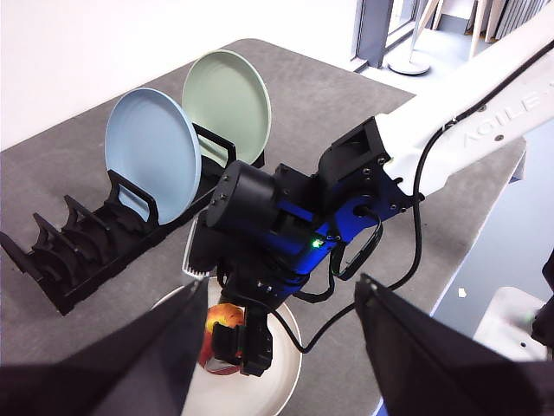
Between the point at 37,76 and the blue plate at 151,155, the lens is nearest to the blue plate at 151,155.
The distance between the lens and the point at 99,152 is 74.8 cm.
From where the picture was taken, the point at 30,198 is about 66.2 cm away.
